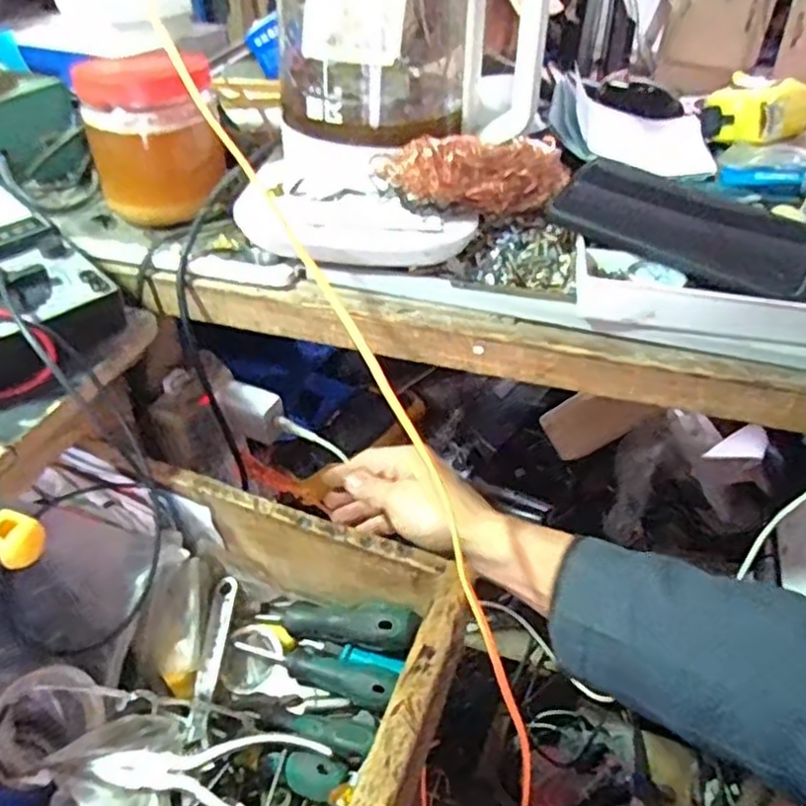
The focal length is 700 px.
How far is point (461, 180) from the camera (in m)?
0.455
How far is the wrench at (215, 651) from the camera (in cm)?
46.2
